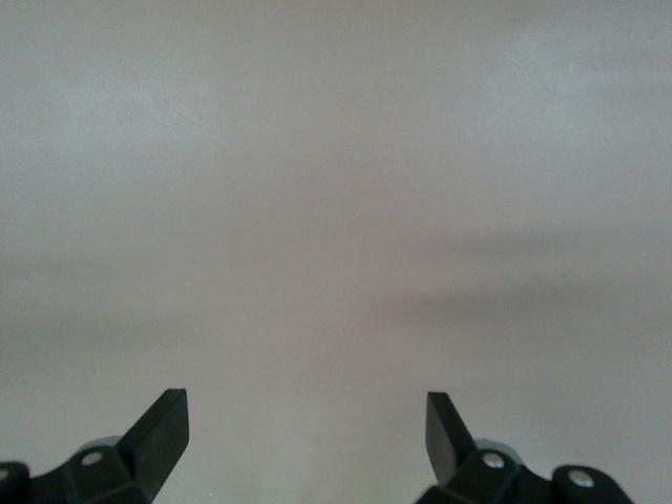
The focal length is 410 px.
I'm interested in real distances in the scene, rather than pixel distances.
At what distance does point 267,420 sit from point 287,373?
0.081 metres

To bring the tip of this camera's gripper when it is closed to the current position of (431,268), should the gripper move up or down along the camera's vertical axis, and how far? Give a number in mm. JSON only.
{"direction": "up", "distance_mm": 41}

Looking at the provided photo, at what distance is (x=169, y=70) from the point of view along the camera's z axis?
466 millimetres

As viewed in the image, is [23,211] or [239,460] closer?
[23,211]

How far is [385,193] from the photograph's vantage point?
1.661 ft

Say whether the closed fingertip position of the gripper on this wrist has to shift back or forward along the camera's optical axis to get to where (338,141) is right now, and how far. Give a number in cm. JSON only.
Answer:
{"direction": "forward", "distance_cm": 32.6}

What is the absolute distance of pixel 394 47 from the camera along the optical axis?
0.467 m

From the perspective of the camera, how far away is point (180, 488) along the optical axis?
0.599 metres

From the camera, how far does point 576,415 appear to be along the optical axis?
1.927 feet

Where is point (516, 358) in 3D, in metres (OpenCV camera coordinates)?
(0.247, 0.146, 0.564)

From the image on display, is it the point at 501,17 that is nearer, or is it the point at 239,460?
the point at 501,17

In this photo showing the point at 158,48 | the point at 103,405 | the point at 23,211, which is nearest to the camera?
the point at 158,48

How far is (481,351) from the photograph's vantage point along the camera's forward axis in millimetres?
560

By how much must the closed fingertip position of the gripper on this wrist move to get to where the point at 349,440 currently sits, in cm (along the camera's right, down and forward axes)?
(2.6, 21.2, 42.4)

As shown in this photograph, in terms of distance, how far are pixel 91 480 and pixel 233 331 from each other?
455 millimetres

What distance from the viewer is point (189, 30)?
0.457 meters

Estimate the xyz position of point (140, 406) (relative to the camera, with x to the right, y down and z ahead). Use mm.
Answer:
(-279, 215, 566)

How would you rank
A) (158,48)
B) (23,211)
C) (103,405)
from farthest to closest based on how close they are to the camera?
1. (103,405)
2. (23,211)
3. (158,48)

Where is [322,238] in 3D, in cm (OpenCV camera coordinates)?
(-2.0, -1.9, 51.7)

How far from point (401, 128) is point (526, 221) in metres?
0.200

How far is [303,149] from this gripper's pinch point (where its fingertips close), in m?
0.377

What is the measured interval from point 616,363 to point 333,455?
42.6 cm

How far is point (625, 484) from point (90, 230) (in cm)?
84.9

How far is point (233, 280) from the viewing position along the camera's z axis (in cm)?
52.7

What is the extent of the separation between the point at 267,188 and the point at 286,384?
0.270 metres

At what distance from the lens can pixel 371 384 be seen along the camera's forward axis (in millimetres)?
567

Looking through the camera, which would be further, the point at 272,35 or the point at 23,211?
the point at 23,211
